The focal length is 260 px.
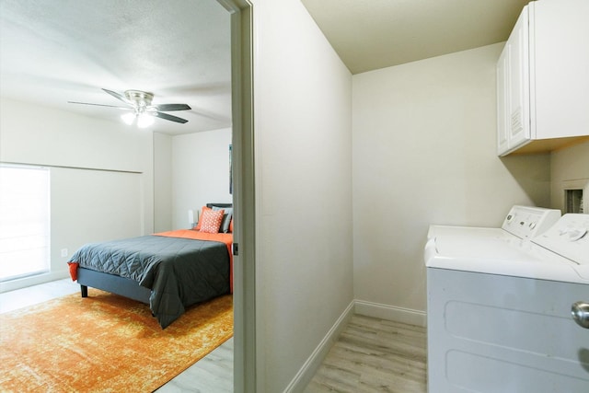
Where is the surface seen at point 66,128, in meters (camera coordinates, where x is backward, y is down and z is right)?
(-3.89, -1.02, -3.42)

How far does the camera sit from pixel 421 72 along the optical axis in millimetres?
2309

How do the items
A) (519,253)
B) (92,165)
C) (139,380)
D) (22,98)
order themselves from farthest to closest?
(92,165), (22,98), (139,380), (519,253)

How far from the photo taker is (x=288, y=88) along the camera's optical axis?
1.48 m

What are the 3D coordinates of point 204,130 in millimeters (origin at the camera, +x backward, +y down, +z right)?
(-5055, -1291, -1749)

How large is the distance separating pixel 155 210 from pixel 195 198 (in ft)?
2.63

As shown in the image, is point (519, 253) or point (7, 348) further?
point (7, 348)

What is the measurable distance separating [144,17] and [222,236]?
8.62ft

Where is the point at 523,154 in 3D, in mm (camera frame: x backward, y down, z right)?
(-1951, -318, 1720)

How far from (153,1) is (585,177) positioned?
2.75 meters

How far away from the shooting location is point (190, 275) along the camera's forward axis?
2693 mm

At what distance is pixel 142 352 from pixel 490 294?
2.34m

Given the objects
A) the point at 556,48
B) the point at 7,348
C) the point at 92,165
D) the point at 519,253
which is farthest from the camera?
the point at 92,165

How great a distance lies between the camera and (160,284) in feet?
7.82

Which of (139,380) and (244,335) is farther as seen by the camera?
(139,380)

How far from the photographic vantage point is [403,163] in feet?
7.82

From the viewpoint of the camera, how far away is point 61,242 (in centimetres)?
392

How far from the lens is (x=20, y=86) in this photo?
2.97m

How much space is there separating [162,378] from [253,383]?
0.96m

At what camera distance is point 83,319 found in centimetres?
255

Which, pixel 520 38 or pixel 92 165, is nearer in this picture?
pixel 520 38

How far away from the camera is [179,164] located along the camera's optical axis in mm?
5406

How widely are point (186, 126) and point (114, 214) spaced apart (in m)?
2.01
